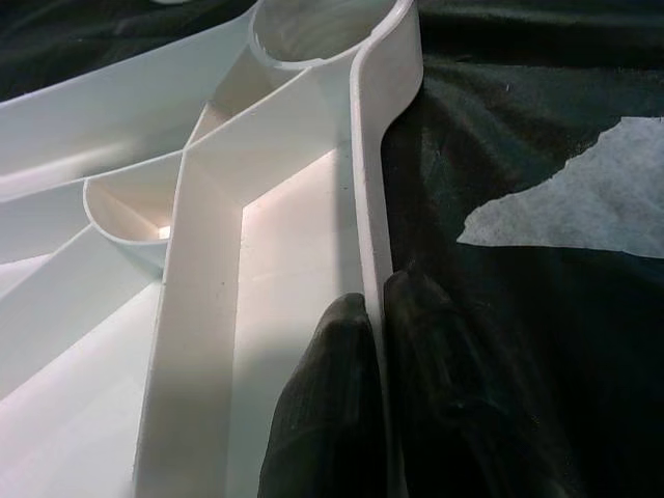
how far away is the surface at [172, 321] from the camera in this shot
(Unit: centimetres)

12.4 centimetres.

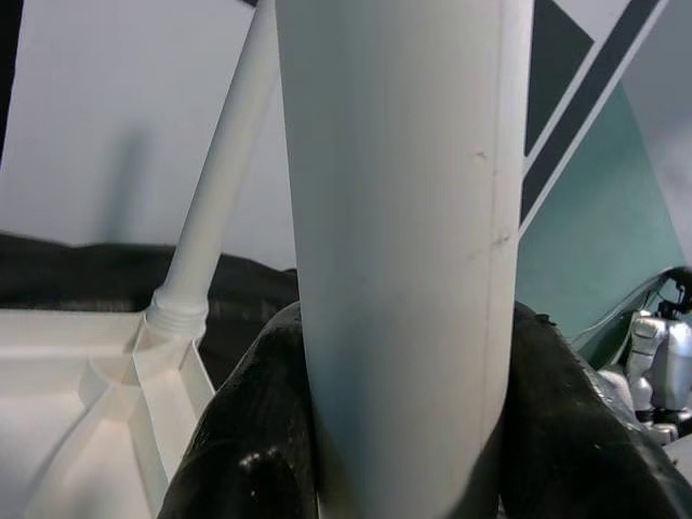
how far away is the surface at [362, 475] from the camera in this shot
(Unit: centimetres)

6.3 centimetres.

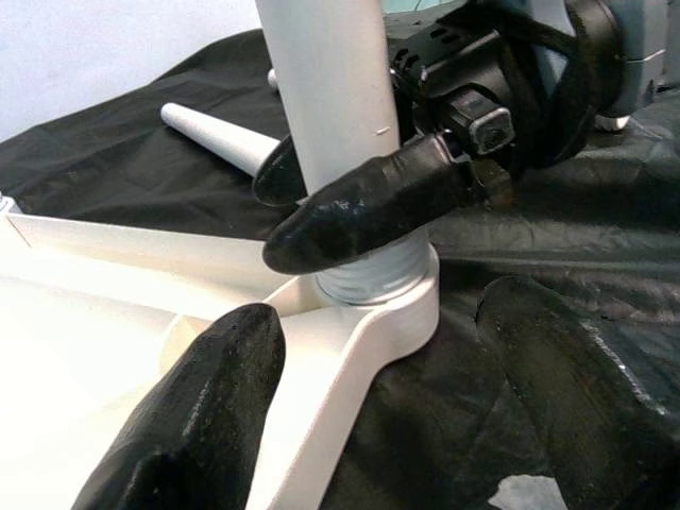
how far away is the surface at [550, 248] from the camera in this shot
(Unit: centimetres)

21.8 centimetres.

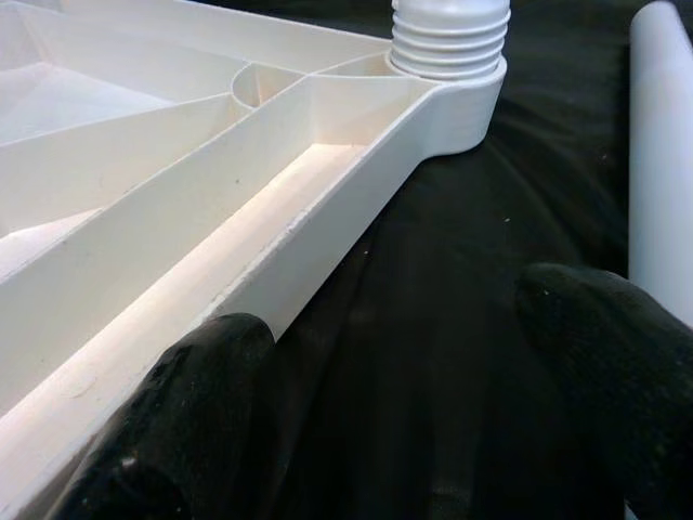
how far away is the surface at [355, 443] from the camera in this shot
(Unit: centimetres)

11.6 centimetres.

